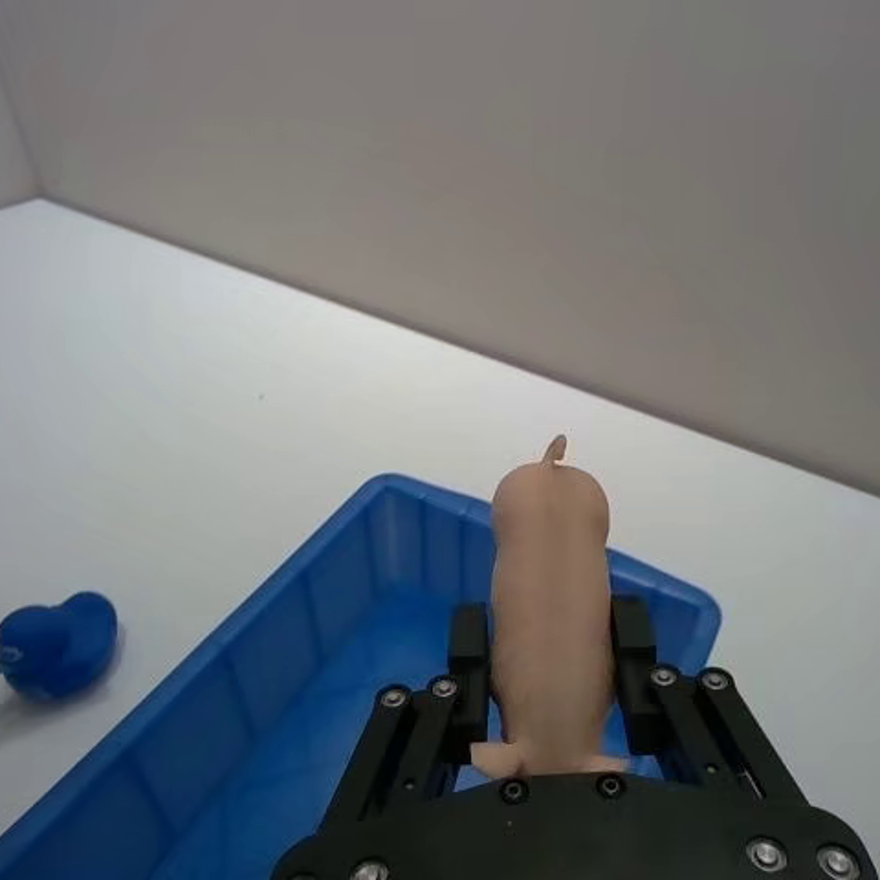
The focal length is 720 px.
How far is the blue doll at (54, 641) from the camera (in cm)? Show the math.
Real size ~ 4.4 cm
Edges: (45, 605), (69, 697)
Size in the image = sqrt((69 - 45)**2 + (697 - 605)**2) = 95 px
Distance from the camera = focal length * real size / size in the image = 720 * 4.4 / 95 = 33.3 cm
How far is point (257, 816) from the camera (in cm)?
29.1
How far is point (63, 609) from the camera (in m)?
0.33
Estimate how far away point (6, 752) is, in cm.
31.2
